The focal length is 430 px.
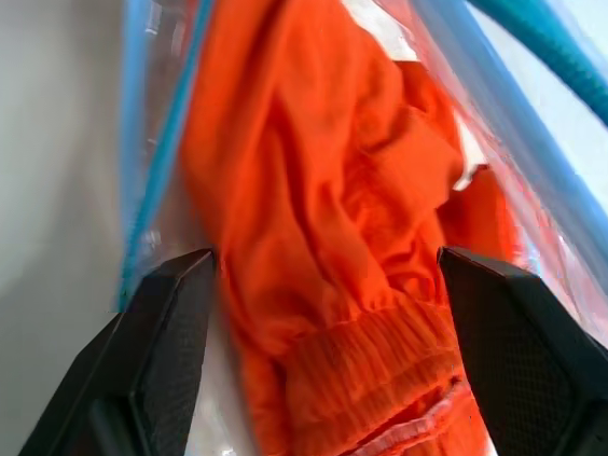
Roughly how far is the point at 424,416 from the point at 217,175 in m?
0.083

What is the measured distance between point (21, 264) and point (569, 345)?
11.2cm

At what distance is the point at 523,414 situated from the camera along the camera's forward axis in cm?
6.9

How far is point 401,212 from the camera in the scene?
0.436 feet

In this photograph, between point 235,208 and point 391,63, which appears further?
point 391,63

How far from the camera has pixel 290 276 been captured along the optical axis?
0.364 feet

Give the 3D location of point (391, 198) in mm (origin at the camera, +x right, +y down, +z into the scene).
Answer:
(27, -9, 133)

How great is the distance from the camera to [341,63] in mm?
126

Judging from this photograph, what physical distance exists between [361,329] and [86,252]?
7.4 cm

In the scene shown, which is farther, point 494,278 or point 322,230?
point 322,230

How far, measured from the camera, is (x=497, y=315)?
0.253ft

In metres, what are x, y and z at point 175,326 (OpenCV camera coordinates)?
(-0.021, 0.016, 0.069)

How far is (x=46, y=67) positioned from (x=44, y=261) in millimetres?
56

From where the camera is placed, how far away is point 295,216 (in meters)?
0.114

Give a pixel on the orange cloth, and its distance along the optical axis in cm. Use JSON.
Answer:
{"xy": [309, 183], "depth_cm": 11.4}

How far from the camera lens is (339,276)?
4.54 inches

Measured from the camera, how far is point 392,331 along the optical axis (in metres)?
0.118

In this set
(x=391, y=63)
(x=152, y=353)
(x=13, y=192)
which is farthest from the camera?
(x=391, y=63)
